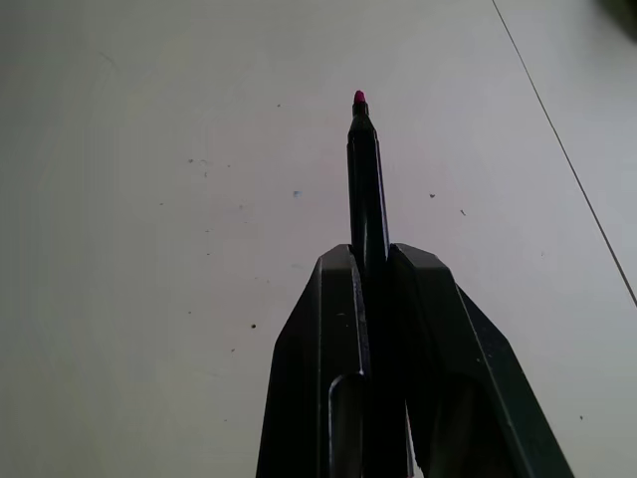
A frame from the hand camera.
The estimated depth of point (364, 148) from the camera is 4.1 inches.
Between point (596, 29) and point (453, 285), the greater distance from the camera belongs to point (596, 29).
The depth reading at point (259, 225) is 7.8 inches.
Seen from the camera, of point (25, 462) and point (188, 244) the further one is point (188, 244).
